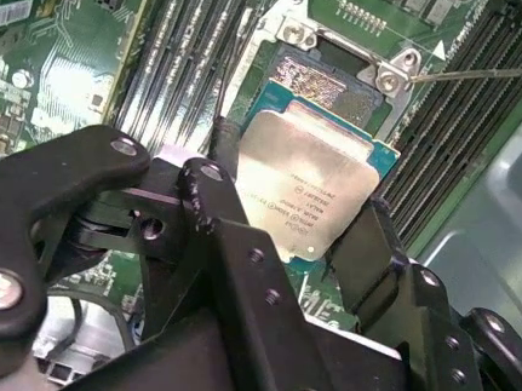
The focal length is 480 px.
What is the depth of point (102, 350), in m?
0.307
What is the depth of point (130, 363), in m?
0.064
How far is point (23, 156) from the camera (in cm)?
8.6
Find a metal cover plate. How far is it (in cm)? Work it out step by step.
Pixel: (304, 190)
Opposite edges: (240, 156), (347, 224)
Size in pixels = sqrt((347 - 240)^2 + (224 - 156)^2) = 127 px
Real size: about 4.0 cm
Distance from the camera = focal length * real size / size in pixels = 480 * 4.0 / 127 = 15.1 cm
